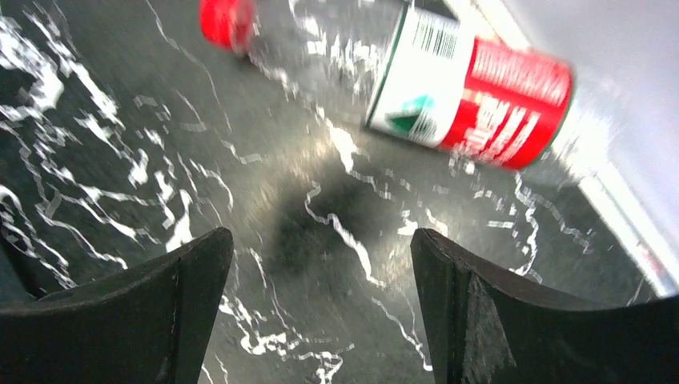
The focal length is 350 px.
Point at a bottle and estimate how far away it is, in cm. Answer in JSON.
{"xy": [399, 72], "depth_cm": 16.4}
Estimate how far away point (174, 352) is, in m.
0.097
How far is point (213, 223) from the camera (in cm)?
23.1
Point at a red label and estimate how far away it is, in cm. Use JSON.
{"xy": [515, 102], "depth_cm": 16.0}
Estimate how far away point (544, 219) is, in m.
0.235
